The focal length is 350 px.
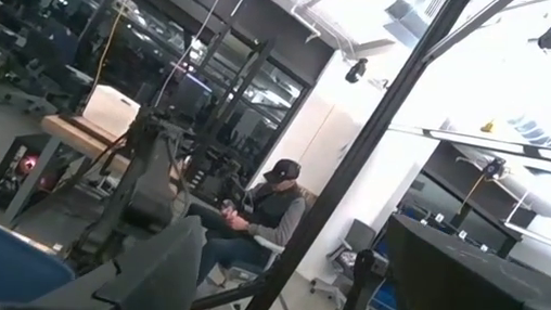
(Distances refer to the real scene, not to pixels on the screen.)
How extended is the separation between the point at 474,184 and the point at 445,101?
177.3 cm

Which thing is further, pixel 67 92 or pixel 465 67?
pixel 67 92

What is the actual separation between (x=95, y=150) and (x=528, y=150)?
3.05m

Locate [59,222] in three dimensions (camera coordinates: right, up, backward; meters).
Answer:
(-1.286, -0.403, -2.032)

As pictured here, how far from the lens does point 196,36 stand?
4.14 meters

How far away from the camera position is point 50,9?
3.74m

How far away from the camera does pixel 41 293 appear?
0.36 m

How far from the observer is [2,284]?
0.36 m

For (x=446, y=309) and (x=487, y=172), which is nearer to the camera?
(x=446, y=309)

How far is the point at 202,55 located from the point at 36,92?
1.85 m

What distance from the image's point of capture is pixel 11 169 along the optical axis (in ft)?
6.72

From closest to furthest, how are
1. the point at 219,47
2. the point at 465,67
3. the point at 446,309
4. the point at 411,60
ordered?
1. the point at 446,309
2. the point at 411,60
3. the point at 465,67
4. the point at 219,47

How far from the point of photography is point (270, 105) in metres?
4.63

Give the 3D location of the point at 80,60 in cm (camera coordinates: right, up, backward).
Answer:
(-215.1, 104.6, -383.7)

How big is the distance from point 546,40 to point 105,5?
13.202ft

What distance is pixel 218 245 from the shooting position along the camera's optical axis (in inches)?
95.26

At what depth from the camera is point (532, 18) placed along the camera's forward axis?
247.3 centimetres

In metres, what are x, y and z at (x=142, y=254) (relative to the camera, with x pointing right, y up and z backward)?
(-0.029, -0.022, -0.076)

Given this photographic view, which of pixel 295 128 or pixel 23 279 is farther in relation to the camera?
pixel 295 128

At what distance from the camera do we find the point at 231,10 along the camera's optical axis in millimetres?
4373

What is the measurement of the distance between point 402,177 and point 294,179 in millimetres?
2493

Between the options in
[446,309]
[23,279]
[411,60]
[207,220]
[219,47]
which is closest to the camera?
[446,309]

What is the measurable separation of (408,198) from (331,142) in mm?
1309
